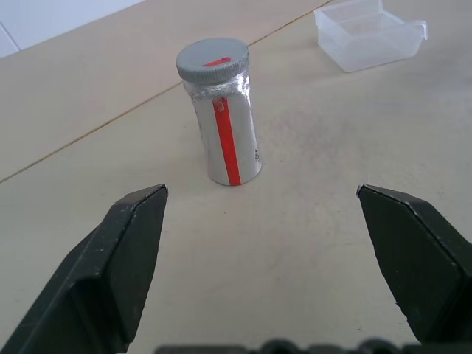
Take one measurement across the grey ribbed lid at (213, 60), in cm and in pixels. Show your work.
True size ≈ 4.6 cm
Opposite edges: (176, 65), (248, 56)
Apparent size = √((248 - 176)² + (65 - 56)²) = 73 px
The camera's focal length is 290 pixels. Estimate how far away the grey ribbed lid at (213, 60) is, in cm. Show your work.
Depth = focal length · true size / apparent size = 290 · 4.6 / 73 = 18.3 cm
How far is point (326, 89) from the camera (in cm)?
31.8
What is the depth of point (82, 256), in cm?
6.2
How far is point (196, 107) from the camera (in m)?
0.202
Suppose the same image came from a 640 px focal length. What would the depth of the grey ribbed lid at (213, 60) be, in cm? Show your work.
Depth = focal length · true size / apparent size = 640 · 4.6 / 73 = 40.3 cm
